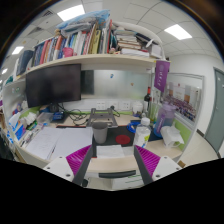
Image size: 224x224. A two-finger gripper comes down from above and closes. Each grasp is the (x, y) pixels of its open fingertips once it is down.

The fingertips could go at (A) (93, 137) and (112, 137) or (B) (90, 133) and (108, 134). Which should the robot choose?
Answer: B

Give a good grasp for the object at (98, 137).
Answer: [[91, 133], [108, 133]]

